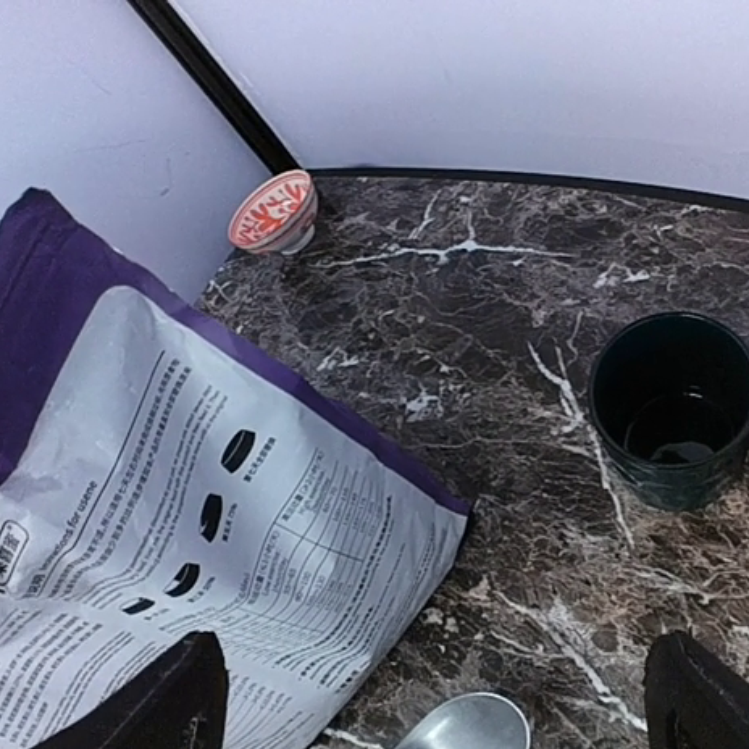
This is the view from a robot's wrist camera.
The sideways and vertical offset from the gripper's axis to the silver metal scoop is 0.020 m right and 0.173 m down.
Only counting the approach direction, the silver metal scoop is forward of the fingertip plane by 0.081 m.
